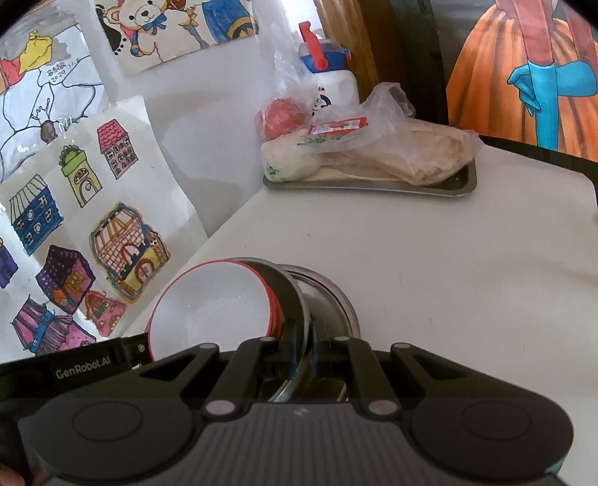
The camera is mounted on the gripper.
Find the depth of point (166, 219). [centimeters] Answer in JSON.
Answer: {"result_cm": 31.2}
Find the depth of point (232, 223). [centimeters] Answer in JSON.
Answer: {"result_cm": 38.0}
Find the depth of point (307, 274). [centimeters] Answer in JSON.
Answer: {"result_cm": 23.1}
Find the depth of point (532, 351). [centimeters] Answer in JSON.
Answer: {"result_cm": 14.9}
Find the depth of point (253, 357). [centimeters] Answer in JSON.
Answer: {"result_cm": 8.3}
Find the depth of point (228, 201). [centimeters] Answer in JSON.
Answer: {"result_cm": 39.6}
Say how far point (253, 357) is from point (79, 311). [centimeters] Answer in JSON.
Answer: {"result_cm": 27.8}
